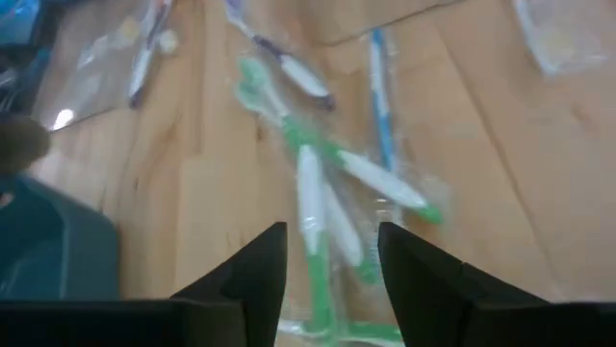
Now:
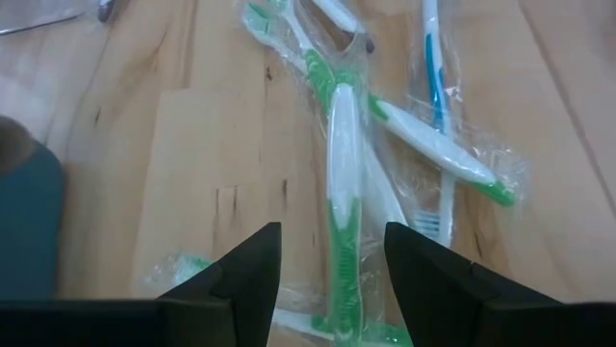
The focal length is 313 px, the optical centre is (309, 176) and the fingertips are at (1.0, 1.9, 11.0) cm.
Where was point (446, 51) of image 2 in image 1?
[393, 98]
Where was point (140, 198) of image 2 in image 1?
[174, 246]
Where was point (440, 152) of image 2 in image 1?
[386, 187]
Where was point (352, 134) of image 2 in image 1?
[317, 183]
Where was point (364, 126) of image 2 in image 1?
[325, 175]
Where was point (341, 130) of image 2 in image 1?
[308, 180]
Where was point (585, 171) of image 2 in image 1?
[503, 190]
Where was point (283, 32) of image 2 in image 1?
[265, 102]
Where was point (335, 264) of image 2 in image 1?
[311, 282]
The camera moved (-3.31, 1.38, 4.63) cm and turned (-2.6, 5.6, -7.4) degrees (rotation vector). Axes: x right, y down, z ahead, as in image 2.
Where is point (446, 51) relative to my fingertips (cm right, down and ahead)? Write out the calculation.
Same point in image 1: (393, 98)
Lens distortion: small
Corrected for the turn = (393, 98) rotated by (2.6, -5.6, 7.4) degrees = (372, 94)
Shift in x = 372 - 446 = -74 px
Pixels from centre = 372 - 309 = 63 px
Depth = (focal length * move right - pixels from centre * move ahead) / shift = (313 * (-3.31) - 63 * 4.63) / (-74) = (-1036.03 - 291.69) / (-74) = -1327.72 / (-74) = 17.9 cm
Right of the camera = (x - centre x) * depth / focal length = (446 - 309) * 17.9 / 313 = 7.8 cm
Down from the camera = (y - centre y) * depth / focal length = (51 - 176) * 17.9 / 313 = -7.1 cm
Offset = (right, down, depth) - fingertips = (7.8, -7.1, 17.9) - (1.0, 1.9, 11.0) = (6.8, -9.0, 6.9) cm
Between the fingers? no
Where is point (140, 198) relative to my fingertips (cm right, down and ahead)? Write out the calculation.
Same point in image 1: (174, 246)
Lens distortion: small, but the parallax is too slight for a reliable depth
Estimated depth ≈ 17.4 cm
Right of the camera = (x - centre x) * depth / focal length = (140 - 309) * 17.4 / 313 = -9.4 cm
Down from the camera = (y - centre y) * depth / focal length = (198 - 176) * 17.4 / 313 = 1.2 cm
Offset = (right, down, depth) - fingertips = (-9.4, 1.2, 17.4) - (1.0, 1.9, 11.0) = (-10.4, -0.7, 6.4) cm
Between the fingers? no
